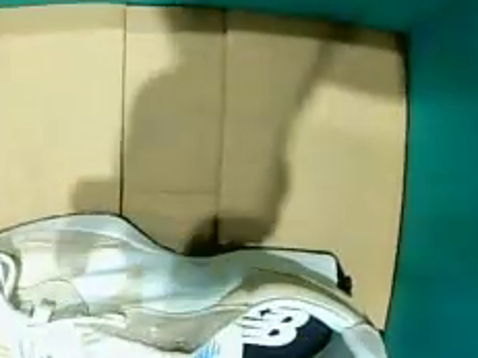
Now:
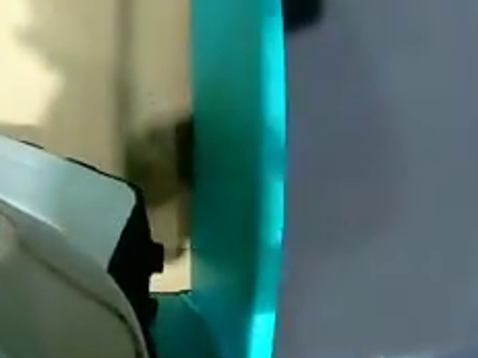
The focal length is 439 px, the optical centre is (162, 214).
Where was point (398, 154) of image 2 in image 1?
out of view
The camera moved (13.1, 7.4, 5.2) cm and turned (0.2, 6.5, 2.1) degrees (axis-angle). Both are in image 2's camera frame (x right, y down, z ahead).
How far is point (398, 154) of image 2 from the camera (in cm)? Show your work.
In image 1: out of view, so can't triangulate
Depth ≈ 29.8 cm
